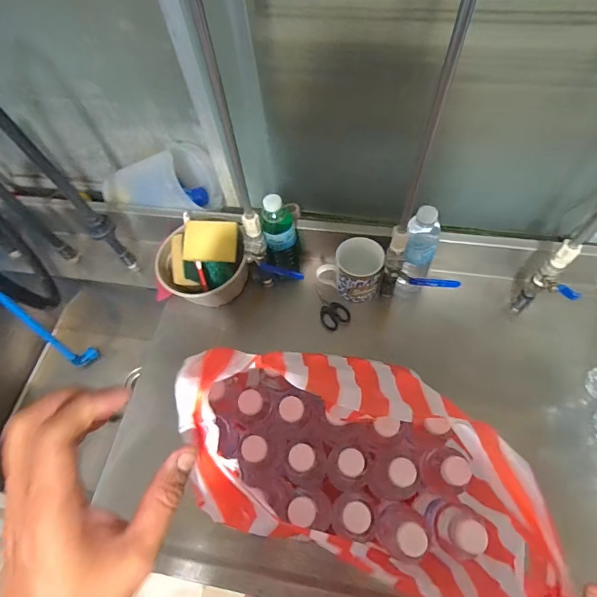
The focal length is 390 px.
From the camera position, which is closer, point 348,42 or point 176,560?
point 176,560

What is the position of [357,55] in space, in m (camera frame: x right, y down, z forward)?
(0.115, -0.470, 0.755)

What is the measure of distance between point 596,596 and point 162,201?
80.8 cm

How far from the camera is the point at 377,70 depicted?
0.76 metres

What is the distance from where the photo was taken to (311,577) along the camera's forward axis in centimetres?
59.8

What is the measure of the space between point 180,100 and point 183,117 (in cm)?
3.2

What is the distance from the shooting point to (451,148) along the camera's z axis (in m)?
0.74

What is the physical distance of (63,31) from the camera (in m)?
0.64

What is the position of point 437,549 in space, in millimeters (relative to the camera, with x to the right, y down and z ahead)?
(167, 301, 469)

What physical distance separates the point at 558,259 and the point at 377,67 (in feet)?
1.60

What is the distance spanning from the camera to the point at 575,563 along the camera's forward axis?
1.950ft

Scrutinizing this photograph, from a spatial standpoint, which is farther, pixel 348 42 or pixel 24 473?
pixel 348 42

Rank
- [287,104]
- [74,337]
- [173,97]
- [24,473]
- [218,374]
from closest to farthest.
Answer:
1. [24,473]
2. [218,374]
3. [173,97]
4. [287,104]
5. [74,337]

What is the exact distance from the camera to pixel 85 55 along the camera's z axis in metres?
0.68

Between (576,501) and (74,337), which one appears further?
(74,337)

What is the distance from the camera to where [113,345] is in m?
1.21

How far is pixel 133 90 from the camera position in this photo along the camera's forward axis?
73.3 cm

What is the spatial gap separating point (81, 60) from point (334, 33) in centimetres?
45.4

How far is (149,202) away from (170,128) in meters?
0.15

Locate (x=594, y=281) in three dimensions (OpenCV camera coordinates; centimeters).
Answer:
(56.0, -3.2, 73.9)

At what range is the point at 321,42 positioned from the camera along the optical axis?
0.74 m

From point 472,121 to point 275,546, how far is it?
0.82 meters

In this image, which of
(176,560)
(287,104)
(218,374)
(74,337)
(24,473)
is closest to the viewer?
(24,473)
